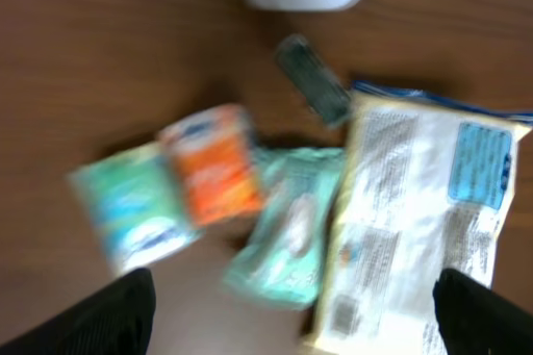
Would you mind estimating how wide the orange Kleenex tissue pack located at (204, 141) is?
A. 5.1 centimeters
B. 3.1 centimeters
A. 5.1 centimeters
At what distance from the camera does the orange Kleenex tissue pack located at (204, 141) appear?
A. 89.2 centimeters
B. 176.7 centimeters
C. 45.0 centimeters
D. 22.7 centimeters
D. 22.7 centimeters
Please, the length of the orange Kleenex tissue pack located at (204, 141)?
A. 4.9 centimeters
B. 7.4 centimeters
B. 7.4 centimeters
